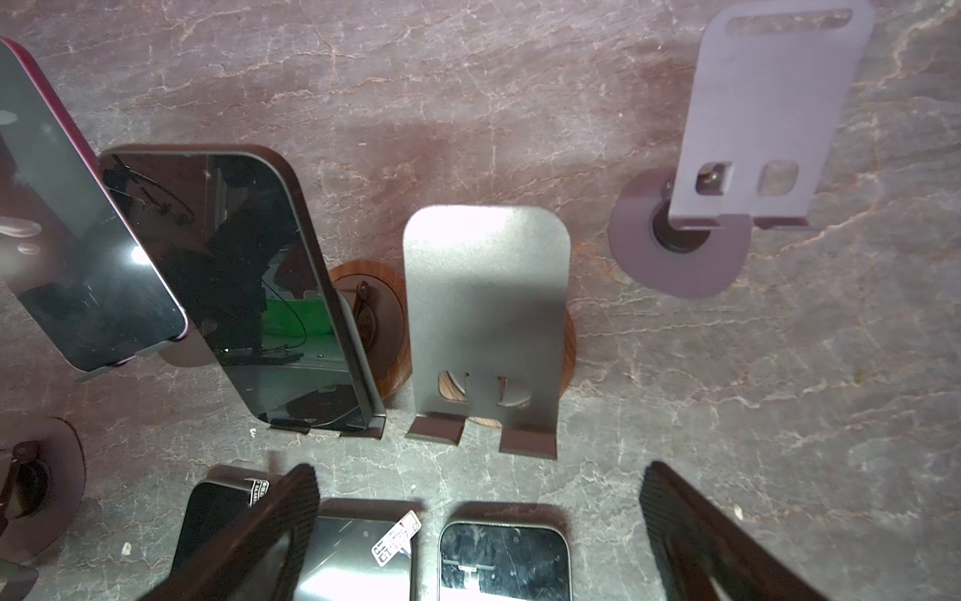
The tag at (x=396, y=536) lies to the gripper's left.
Ignoring sideways offset, the flat phone at (x=358, y=570) is ahead of the fingertips along the tool axis by forty-two millimetres.
To line the gripper up with the flat phone at (x=358, y=570), it needs to move sixty-three millimetres left.
In the wrist camera image, pointing straight at the flat phone at (x=358, y=570) requires the gripper to move down.
The up/down offset of the tag at (x=396, y=536) from the tool axis, in the end effector's frame, is one hundred thirteen millimetres down.
